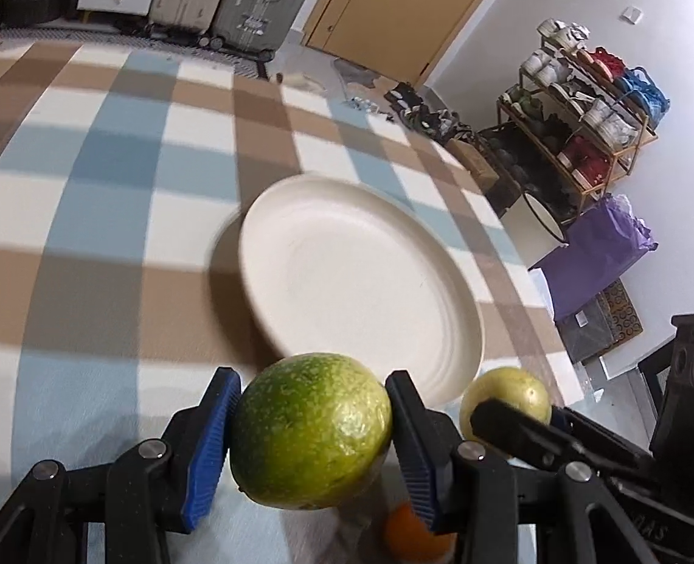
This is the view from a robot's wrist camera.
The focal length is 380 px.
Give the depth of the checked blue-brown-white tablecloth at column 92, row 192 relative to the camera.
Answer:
It's roughly 21.9 centimetres from the lens.
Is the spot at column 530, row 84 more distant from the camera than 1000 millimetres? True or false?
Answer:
true
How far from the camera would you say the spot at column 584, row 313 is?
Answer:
Depth: 152.6 centimetres.
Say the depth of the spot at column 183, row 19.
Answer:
Depth: 137.6 centimetres.
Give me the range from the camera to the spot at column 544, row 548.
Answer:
Approximately 5.9 centimetres.
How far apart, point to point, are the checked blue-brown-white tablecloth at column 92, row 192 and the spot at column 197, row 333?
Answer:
Roughly 13.5 centimetres.
